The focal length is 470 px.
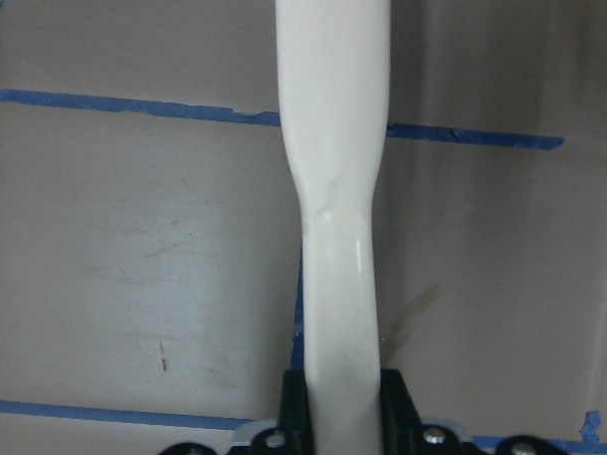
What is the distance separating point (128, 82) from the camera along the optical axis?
0.34m

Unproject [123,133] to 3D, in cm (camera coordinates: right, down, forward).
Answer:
(-13.3, -7.0, 34.5)

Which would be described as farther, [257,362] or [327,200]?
[257,362]

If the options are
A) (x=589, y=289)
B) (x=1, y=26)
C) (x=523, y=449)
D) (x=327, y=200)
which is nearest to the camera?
(x=523, y=449)

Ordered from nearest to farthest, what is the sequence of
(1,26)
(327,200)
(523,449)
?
1. (523,449)
2. (327,200)
3. (1,26)

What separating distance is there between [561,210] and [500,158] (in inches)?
2.46

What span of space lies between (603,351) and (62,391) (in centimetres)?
42.7

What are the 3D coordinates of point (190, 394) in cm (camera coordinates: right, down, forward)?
(-8.9, 13.1, 36.4)

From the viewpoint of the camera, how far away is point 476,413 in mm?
370

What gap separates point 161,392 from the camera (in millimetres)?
364

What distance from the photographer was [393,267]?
1.174 feet

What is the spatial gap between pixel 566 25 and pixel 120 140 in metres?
0.34

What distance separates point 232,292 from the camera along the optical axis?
0.36 m

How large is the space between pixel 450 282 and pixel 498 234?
52mm

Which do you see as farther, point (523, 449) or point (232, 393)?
point (232, 393)

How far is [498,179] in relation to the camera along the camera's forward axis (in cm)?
35.3

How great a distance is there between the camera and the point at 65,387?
1.187 feet

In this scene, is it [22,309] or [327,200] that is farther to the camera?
[22,309]

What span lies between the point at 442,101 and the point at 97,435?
0.37 m

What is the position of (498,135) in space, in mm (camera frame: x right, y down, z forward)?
(146, -69, 350)

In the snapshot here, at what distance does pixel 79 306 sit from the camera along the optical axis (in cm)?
35.7

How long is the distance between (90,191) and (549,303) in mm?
361

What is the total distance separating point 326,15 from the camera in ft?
0.50
